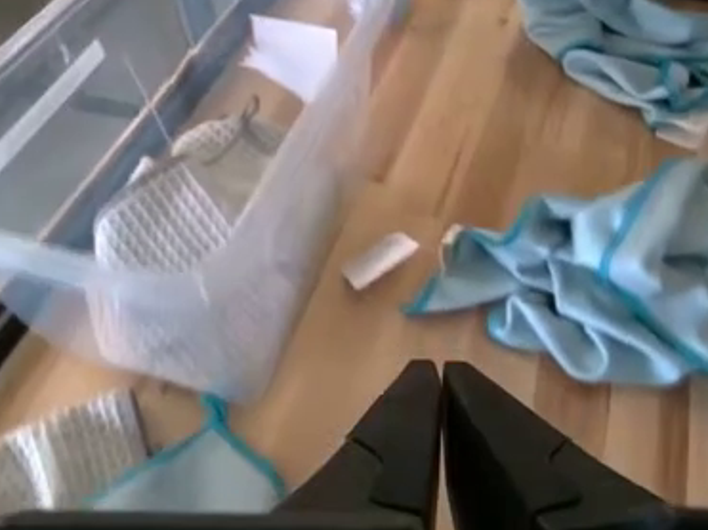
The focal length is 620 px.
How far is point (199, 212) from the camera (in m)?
0.367
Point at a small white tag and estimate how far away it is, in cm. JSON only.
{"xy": [369, 267], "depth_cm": 40.7}
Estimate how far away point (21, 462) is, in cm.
32.9
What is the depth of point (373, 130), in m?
0.503
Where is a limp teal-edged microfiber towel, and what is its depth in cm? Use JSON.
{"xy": [609, 283], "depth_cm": 35.9}
